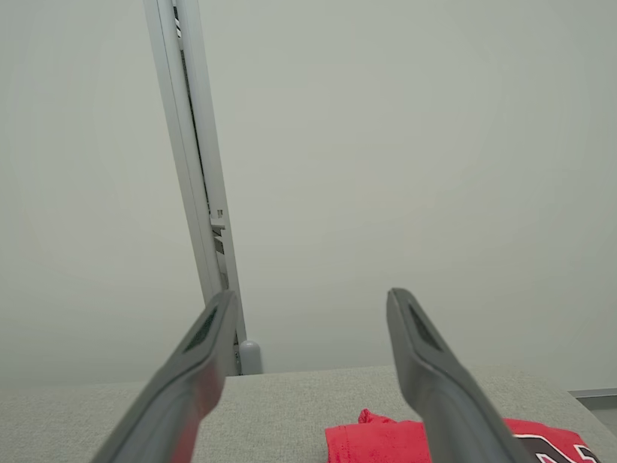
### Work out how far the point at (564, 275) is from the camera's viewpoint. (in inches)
26.1

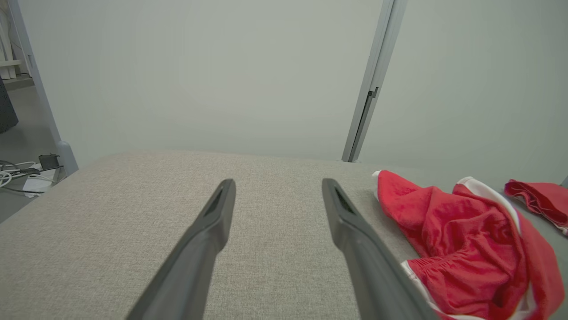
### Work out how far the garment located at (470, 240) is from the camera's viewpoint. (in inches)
8.0

